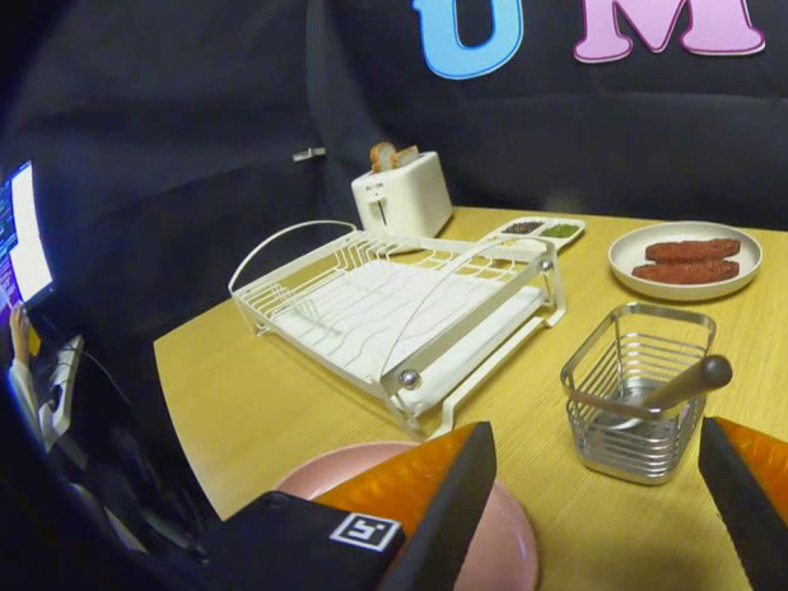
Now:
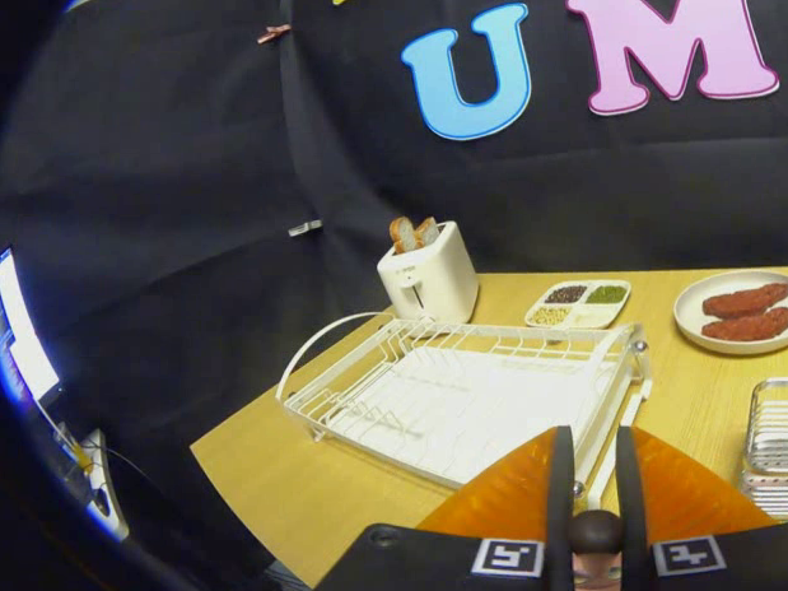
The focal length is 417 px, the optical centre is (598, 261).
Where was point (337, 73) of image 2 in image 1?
[357, 16]
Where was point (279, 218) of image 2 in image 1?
[285, 144]
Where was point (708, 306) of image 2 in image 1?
[650, 251]
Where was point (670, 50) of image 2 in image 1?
[656, 5]
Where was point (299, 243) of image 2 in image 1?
[302, 168]
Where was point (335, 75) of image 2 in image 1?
[355, 18]
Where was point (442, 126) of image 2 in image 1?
[440, 66]
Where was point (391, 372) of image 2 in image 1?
[341, 279]
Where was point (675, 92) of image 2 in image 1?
[658, 45]
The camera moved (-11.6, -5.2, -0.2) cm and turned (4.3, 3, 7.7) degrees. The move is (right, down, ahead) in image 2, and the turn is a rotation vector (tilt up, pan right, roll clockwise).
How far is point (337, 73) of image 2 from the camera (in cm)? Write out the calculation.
Match in image 1: (357, 16)
Lens distortion: too large to triangulate
Depth ≈ 79.4 cm
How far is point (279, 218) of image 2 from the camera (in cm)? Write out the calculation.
Match in image 1: (285, 144)
Lens distortion: too large to triangulate
Depth ≈ 86.8 cm
